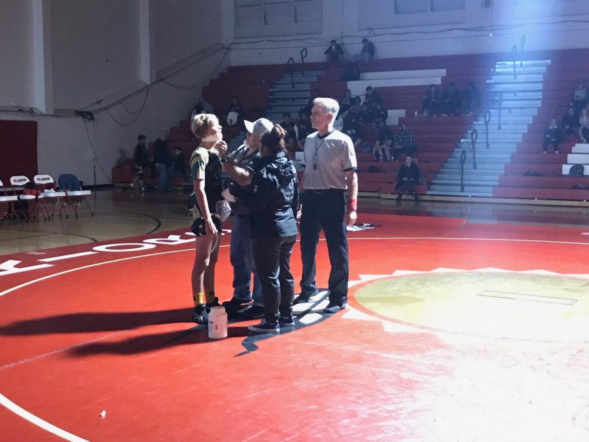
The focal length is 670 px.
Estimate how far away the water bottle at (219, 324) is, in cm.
469.9
